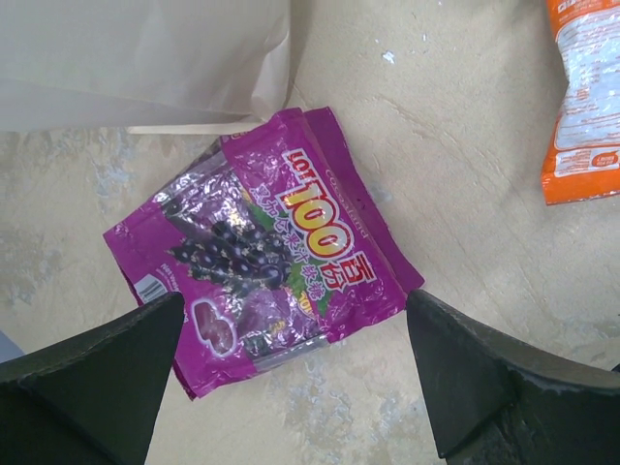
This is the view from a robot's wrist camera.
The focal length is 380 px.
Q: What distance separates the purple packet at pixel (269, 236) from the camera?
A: approximately 217 mm
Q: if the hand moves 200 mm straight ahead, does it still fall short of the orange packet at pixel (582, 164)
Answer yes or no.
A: no
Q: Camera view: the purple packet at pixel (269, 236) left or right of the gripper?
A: left
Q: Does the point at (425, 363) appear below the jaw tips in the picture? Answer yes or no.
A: yes
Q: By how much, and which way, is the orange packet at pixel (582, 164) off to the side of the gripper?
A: right by 146 mm
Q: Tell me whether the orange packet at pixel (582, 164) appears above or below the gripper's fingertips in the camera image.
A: above
